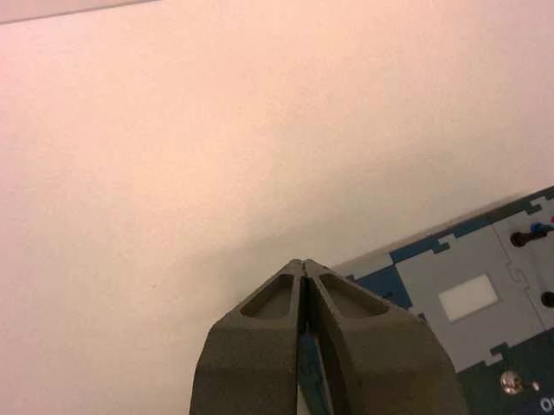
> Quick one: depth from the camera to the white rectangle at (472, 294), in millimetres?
323 mm
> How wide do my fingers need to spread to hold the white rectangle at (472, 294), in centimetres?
2.5 cm
